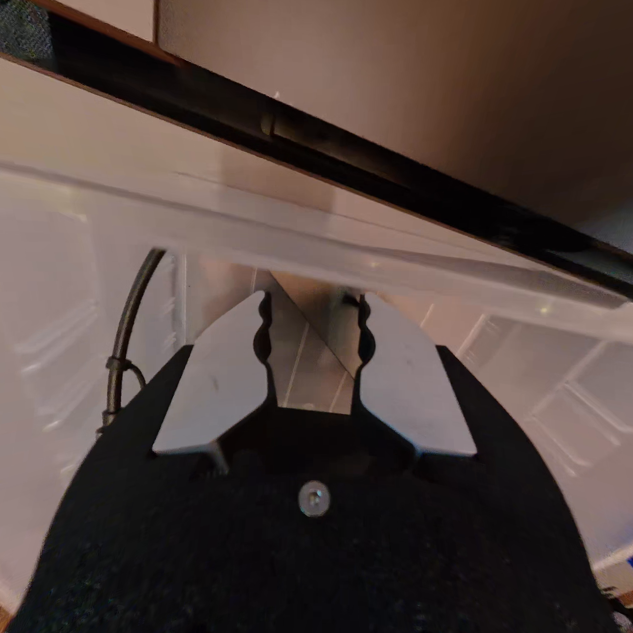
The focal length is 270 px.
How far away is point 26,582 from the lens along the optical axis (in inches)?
3.40

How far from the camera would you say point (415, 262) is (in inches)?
5.56

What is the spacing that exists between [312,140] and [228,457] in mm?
123

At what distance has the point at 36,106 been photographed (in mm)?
100

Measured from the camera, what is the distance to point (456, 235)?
5.30 inches

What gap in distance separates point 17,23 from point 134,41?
0.04 m

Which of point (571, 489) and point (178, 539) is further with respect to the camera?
point (571, 489)

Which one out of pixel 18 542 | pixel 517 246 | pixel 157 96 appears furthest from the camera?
pixel 517 246

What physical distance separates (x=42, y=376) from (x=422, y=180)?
0.16m

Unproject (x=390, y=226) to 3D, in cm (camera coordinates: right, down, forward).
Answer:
(3.7, -4.5, 13.3)

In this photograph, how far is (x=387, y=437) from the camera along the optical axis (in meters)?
0.07

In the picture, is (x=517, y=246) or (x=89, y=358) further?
(x=517, y=246)

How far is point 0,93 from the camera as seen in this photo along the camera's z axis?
9.7 centimetres

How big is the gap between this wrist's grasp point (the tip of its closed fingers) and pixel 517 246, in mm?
113

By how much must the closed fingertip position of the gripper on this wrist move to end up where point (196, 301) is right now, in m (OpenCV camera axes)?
(-0.065, 0.002, 0.002)

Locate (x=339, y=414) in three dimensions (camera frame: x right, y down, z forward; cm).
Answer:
(1.7, 7.3, 19.8)

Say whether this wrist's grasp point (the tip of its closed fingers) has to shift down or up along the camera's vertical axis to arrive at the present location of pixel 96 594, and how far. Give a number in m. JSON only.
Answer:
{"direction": "down", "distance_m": 0.051}

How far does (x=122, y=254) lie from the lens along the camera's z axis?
9.3cm

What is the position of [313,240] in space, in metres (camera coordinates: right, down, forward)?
(-0.001, -0.027, 0.095)

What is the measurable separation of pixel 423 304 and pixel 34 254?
160mm

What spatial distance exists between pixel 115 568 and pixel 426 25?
0.17m

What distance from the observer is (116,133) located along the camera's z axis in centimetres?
10.6

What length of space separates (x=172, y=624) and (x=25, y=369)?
70 millimetres

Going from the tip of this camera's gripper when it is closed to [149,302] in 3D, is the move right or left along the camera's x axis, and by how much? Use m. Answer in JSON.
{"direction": "left", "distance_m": 0.079}

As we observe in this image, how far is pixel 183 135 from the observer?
10.8cm

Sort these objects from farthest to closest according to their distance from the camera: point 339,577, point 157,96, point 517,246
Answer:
point 517,246
point 157,96
point 339,577

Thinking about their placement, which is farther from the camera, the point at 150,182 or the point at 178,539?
the point at 150,182
